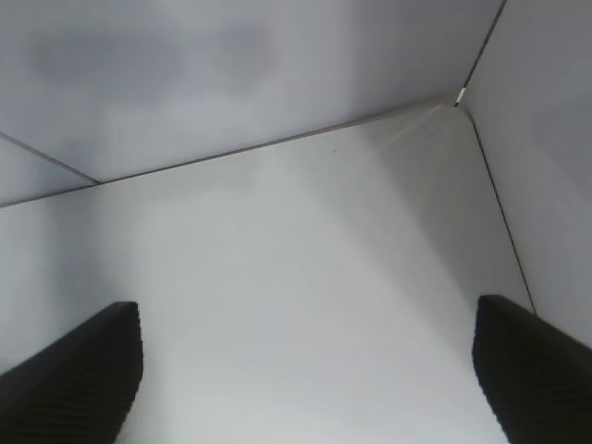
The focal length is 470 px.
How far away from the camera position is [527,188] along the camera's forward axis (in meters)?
0.451

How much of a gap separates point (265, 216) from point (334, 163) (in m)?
0.107

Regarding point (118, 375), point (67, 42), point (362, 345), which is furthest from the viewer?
point (362, 345)

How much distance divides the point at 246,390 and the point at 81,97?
32.9cm

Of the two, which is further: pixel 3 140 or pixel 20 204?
pixel 20 204

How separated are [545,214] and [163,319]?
41.2 cm

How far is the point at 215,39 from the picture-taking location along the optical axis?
0.355 meters

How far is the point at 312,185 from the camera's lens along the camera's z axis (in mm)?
576

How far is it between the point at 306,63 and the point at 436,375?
13.16 inches

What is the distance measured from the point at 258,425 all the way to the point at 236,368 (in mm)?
62

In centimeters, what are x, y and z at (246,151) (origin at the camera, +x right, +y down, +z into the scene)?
(-6.6, -7.6, 59.5)

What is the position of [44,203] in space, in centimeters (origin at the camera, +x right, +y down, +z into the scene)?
(-32.3, -1.1, 60.9)

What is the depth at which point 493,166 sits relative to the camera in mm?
516

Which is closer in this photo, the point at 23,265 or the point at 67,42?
the point at 67,42

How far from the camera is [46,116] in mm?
401

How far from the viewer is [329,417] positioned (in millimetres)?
487

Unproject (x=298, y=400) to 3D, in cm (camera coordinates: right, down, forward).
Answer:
(-0.1, 19.6, 49.6)

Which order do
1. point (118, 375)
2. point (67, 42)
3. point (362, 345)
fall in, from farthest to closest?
point (362, 345)
point (67, 42)
point (118, 375)

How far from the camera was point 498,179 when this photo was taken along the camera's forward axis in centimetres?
51.3

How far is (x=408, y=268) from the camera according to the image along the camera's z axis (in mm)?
530

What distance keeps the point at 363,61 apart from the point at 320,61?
0.044 metres

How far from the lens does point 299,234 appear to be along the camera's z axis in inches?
21.96
